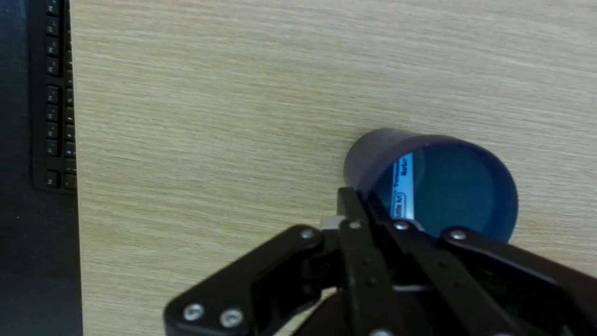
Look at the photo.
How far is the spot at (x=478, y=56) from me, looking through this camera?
23.1 cm
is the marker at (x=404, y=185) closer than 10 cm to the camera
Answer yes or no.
no
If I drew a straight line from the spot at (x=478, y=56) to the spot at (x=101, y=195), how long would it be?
28.8 cm
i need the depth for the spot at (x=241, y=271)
10.0 cm
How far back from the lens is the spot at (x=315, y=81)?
23.5 cm
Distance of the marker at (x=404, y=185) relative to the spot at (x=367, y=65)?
9.3 cm
